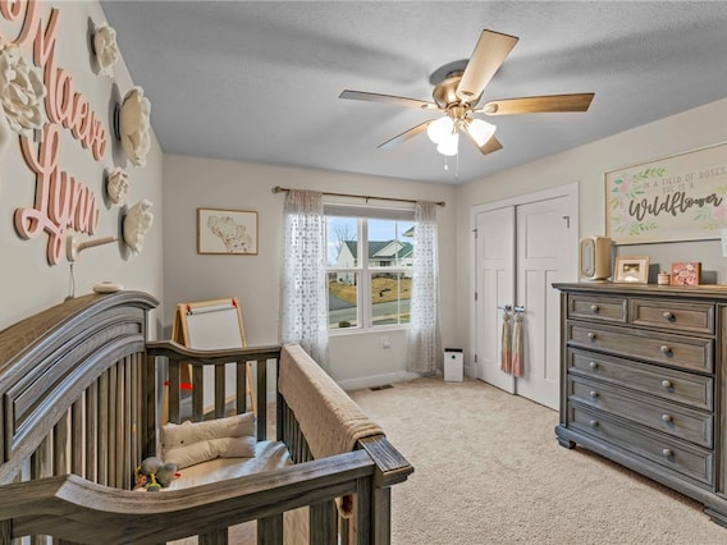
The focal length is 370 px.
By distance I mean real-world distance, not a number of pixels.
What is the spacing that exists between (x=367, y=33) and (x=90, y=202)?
4.06 feet

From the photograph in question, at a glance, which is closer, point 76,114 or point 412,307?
point 76,114

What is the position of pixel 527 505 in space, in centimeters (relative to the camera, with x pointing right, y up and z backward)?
(92, -131, -202)

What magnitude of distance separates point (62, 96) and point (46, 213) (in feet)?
1.16

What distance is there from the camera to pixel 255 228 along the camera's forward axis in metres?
3.55

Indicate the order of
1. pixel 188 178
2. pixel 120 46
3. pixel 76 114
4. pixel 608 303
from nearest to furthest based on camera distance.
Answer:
pixel 76 114 < pixel 120 46 < pixel 608 303 < pixel 188 178

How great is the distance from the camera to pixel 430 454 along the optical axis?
8.55ft

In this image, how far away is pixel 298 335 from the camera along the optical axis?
3649mm

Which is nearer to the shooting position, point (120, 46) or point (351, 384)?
point (120, 46)

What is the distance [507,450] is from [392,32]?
2681 millimetres

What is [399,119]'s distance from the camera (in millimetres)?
2425

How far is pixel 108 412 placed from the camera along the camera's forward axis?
4.40ft

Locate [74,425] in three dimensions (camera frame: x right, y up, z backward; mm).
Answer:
(-808, -430, -1079)

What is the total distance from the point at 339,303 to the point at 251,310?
949 millimetres

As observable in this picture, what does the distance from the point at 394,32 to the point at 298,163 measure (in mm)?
2128

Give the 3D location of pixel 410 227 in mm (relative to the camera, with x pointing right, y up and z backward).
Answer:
(558, 533, -4317)

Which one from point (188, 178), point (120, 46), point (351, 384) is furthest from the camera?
point (351, 384)

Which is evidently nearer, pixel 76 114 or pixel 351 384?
pixel 76 114

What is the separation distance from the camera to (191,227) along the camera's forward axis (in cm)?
336

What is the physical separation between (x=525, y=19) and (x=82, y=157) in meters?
1.69

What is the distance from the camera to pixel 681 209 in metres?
2.36

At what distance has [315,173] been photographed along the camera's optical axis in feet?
12.4

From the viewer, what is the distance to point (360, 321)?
4120 millimetres
